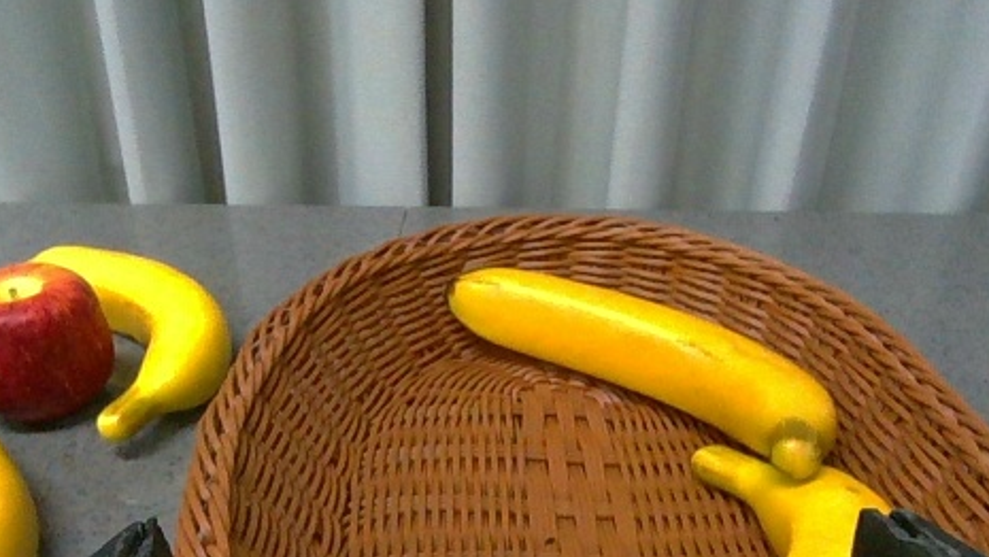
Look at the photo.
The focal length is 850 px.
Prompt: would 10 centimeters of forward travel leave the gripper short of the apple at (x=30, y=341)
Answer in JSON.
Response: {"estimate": true}

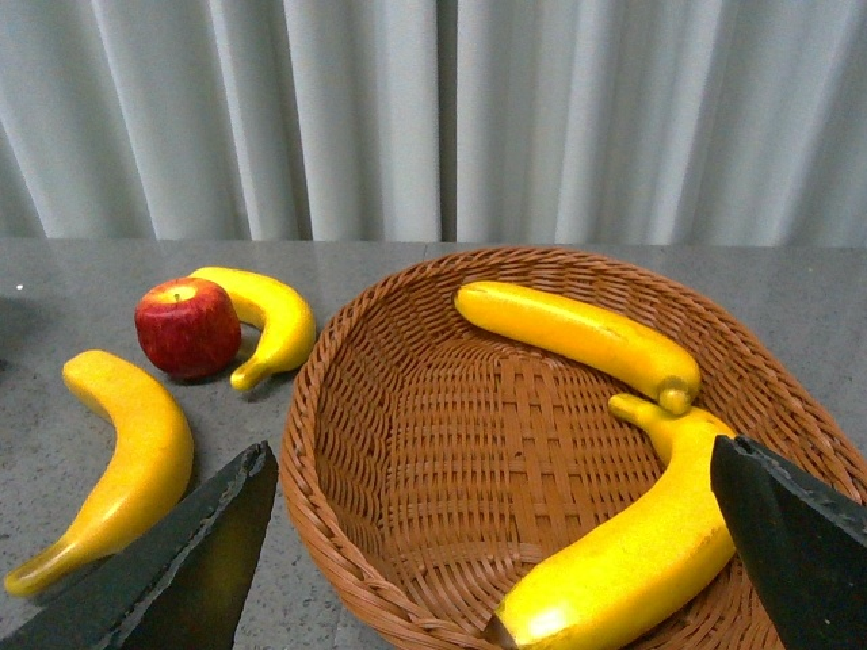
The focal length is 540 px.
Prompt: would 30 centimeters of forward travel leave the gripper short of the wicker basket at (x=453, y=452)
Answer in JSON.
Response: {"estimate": false}

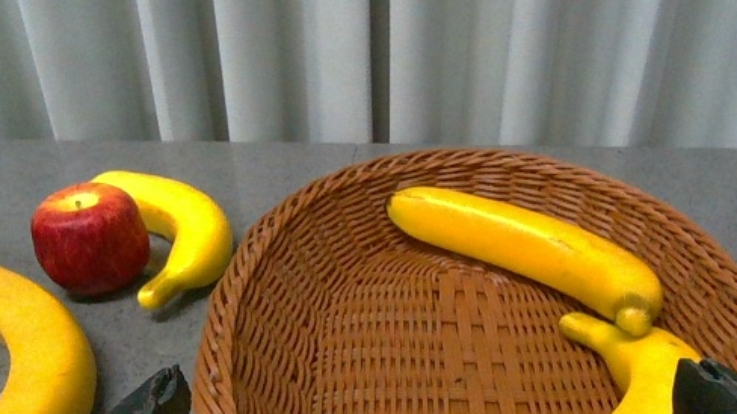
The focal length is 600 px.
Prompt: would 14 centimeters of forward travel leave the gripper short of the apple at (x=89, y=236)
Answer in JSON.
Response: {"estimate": true}

